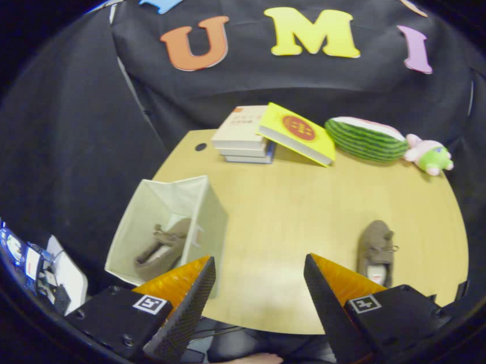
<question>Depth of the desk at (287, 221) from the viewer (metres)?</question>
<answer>0.456 m</answer>
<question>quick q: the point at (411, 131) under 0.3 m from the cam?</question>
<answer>no</answer>
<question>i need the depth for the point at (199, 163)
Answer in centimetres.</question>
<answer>72.0 cm</answer>
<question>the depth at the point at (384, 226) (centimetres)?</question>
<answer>32.8 cm</answer>
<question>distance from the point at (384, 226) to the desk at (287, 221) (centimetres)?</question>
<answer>24.4 cm</answer>
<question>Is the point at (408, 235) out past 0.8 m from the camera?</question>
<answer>no</answer>
